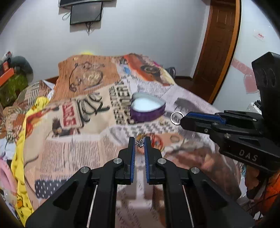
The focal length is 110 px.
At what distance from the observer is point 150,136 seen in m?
0.227

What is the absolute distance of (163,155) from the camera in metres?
0.186

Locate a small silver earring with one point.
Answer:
(139, 144)

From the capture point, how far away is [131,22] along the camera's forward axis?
1.065m

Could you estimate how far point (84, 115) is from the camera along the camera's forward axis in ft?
0.930

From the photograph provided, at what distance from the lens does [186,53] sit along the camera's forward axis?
171.0cm

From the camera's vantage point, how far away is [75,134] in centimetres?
21.5

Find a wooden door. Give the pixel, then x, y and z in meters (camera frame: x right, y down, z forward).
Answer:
(219, 47), at (1.379, -1.151, 1.236)

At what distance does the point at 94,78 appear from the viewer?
556 mm

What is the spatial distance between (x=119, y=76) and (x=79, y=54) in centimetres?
105.3

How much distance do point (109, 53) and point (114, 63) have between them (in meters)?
0.829

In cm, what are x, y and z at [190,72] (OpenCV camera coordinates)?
(112.2, -90.3, 208.7)

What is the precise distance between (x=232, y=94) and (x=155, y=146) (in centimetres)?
122.7

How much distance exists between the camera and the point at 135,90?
38.6 cm

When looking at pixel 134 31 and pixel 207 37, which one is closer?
pixel 134 31

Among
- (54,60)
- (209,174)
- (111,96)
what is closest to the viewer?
(209,174)

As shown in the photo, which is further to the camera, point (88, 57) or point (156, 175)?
point (88, 57)

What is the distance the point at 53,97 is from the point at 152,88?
1.696ft

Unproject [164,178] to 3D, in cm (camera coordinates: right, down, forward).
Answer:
(1.7, 4.6, 6.4)
